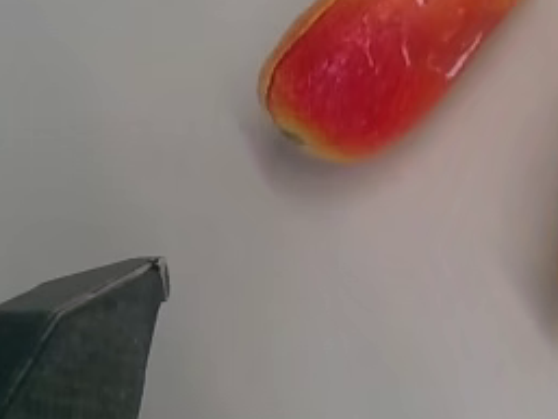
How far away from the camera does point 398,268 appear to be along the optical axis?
26.4 cm

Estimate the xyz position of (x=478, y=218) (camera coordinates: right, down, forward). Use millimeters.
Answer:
(63, 3, 263)

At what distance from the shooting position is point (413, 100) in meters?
0.251

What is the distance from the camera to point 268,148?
293mm

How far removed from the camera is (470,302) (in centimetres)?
25.3

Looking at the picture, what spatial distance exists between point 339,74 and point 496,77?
0.067 meters

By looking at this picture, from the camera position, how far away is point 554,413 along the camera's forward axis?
0.762ft

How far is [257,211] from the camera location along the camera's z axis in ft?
0.937

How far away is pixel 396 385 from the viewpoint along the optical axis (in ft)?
0.816

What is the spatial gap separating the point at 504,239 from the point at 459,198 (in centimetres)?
2.0

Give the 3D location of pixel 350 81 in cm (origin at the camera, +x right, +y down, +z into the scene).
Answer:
(2.1, -3.6, 24.3)

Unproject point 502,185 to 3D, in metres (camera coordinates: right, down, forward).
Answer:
(0.071, -0.008, 0.265)

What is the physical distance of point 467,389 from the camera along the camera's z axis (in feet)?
0.795

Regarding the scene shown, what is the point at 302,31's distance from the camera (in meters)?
0.252
